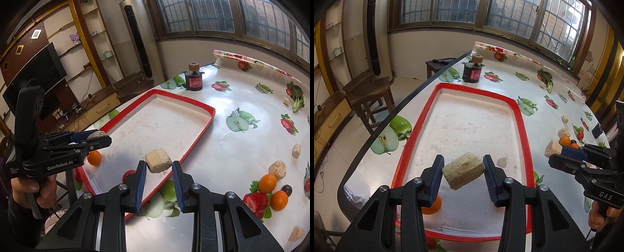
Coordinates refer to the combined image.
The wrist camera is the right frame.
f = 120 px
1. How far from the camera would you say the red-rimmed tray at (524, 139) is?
0.216 m
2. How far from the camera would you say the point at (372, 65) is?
1.166 m
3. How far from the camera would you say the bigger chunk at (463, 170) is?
0.100 m
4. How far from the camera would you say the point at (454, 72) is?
0.367 m
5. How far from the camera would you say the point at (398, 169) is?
0.138 m
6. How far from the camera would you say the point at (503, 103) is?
0.298 m
